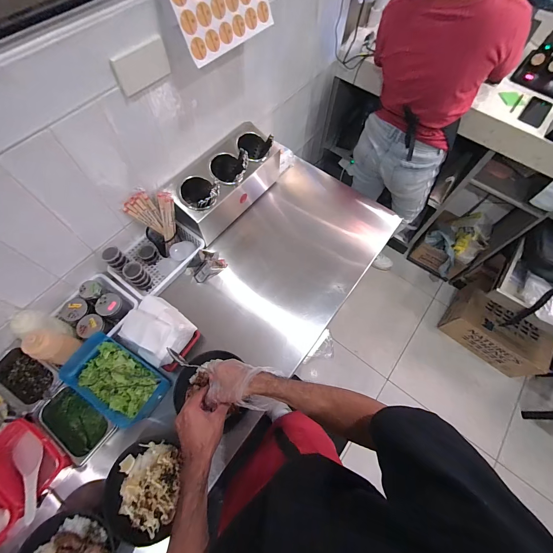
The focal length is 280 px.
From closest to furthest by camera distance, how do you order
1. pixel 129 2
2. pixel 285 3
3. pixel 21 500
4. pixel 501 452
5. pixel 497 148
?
1. pixel 129 2
2. pixel 21 500
3. pixel 285 3
4. pixel 497 148
5. pixel 501 452

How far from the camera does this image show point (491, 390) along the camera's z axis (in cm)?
153.3

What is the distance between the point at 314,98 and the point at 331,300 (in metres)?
0.942

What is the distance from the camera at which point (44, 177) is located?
544mm

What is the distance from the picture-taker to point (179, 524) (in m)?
0.435

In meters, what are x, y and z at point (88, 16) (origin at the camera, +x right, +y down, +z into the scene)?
(-0.312, -0.432, 0.462)

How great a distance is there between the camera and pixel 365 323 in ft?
5.253

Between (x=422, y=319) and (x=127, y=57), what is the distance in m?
1.724

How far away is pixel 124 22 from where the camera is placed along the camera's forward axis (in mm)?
504

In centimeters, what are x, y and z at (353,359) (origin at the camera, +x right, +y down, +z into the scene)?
(43.8, 47.5, 158.4)

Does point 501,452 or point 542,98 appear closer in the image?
point 542,98

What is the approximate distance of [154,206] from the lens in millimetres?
782

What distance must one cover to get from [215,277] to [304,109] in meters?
0.872

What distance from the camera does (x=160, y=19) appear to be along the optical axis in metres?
0.544

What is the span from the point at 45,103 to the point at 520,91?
151.9 cm

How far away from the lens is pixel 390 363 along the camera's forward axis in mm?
1594

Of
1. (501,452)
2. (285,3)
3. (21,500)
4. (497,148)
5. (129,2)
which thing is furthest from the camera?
(501,452)

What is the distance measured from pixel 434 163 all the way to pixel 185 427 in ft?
3.944

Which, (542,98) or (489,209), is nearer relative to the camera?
(542,98)

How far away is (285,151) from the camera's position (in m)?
1.012

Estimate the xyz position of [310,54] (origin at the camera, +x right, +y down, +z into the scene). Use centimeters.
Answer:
(12.5, -81.9, 102.6)

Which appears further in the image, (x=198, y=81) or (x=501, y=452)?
(x=501, y=452)

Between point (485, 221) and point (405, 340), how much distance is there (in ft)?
2.714
